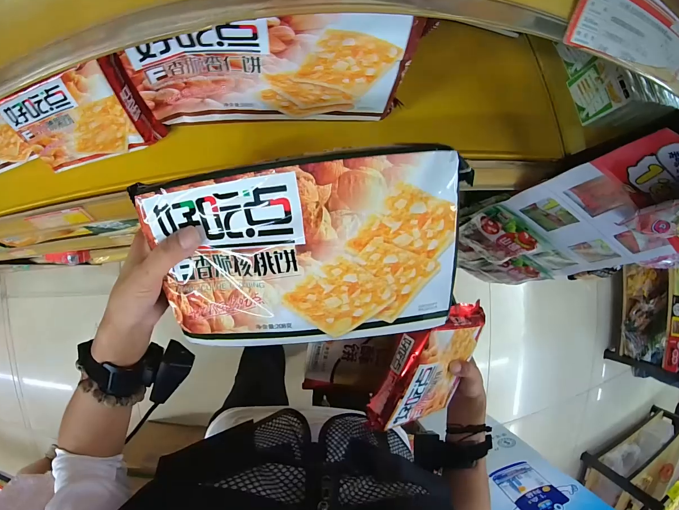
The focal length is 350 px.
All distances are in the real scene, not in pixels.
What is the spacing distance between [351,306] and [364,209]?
7.3 cm

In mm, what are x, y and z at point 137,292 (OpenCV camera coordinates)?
(-145, 28, 219)

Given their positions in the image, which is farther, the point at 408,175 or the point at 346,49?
the point at 346,49

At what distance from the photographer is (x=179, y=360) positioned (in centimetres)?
28.5

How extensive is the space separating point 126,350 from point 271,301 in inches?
5.44

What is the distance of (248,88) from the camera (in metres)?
0.252

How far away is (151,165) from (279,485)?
0.319 metres

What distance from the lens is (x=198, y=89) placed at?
24.9 cm

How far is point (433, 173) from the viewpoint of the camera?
0.652 feet

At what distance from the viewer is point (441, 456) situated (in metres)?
0.390

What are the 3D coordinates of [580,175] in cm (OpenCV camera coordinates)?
(24.9, -7.5, 28.0)

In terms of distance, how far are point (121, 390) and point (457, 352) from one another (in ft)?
1.120

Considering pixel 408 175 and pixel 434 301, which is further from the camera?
pixel 434 301

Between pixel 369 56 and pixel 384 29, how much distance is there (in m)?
0.029

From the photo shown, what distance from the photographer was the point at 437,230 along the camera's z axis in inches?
8.52

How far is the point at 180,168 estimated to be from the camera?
0.949 feet

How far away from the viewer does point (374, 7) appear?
0.245ft

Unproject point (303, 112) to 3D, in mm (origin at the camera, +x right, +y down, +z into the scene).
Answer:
(-29, -128, 293)

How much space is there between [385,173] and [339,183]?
2.8 centimetres

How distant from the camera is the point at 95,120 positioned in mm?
229

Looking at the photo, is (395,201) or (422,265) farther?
(422,265)
